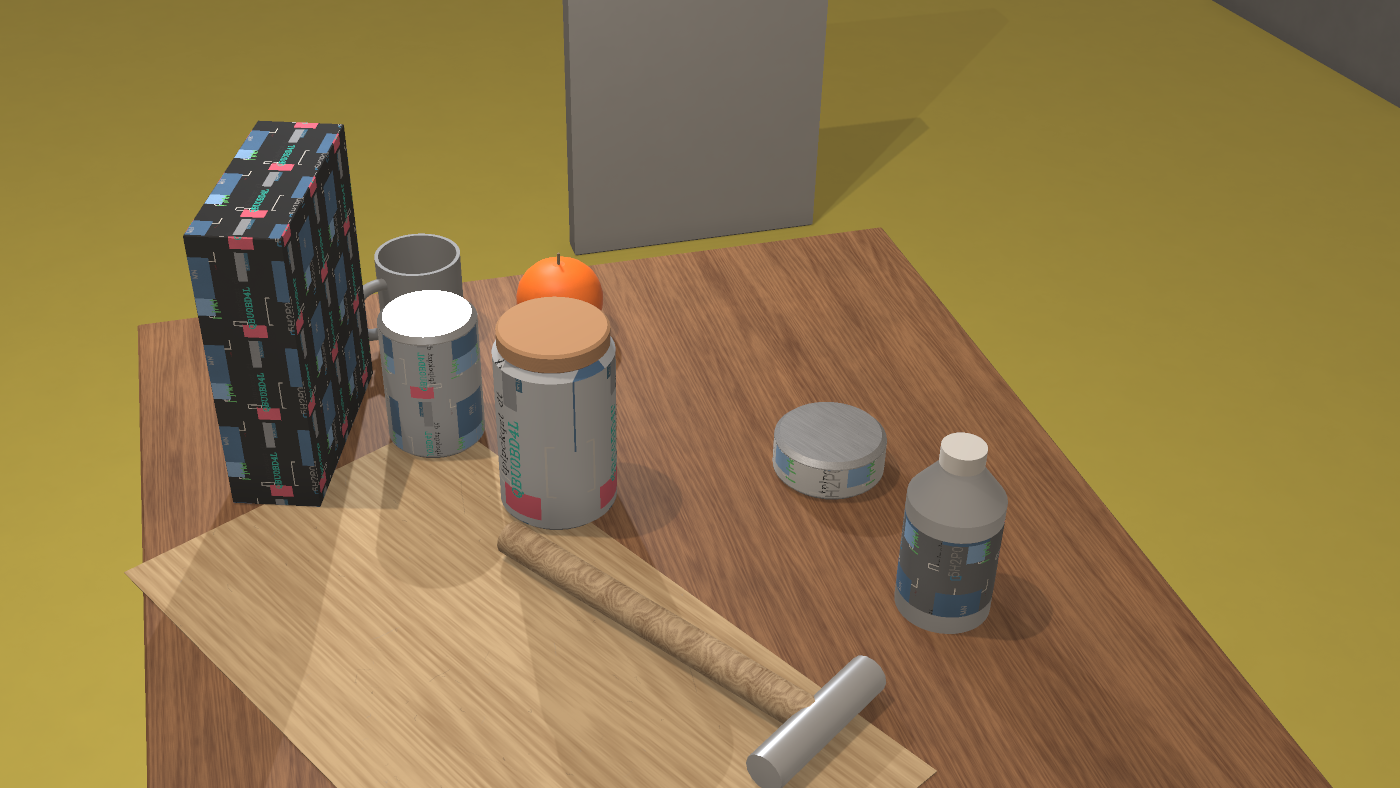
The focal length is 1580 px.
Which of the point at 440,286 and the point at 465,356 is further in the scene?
the point at 440,286

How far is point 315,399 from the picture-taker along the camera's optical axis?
3.709ft

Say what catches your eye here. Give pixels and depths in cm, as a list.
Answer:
- can [432, 373]: 116.1 cm

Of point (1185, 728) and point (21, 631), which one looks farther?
point (21, 631)

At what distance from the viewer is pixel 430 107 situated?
325.5cm

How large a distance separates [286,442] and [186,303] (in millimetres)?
1598

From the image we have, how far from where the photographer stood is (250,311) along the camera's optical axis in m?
1.063

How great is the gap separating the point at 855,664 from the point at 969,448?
0.511ft

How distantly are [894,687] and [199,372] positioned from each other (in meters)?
0.639

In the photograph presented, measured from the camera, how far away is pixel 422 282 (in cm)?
128.7

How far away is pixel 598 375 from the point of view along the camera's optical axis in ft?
3.531

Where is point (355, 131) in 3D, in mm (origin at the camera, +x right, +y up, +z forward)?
(-687, 524, 3155)

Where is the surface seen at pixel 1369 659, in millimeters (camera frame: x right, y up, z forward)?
(840, -333, 1983)

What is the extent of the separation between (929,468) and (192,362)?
63.9 cm

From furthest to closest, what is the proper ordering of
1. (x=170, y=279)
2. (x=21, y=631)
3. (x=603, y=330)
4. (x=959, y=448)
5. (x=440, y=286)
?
1. (x=170, y=279)
2. (x=21, y=631)
3. (x=440, y=286)
4. (x=603, y=330)
5. (x=959, y=448)

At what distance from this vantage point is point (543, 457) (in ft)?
3.602

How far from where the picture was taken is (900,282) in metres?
1.442

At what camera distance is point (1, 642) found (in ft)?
6.417
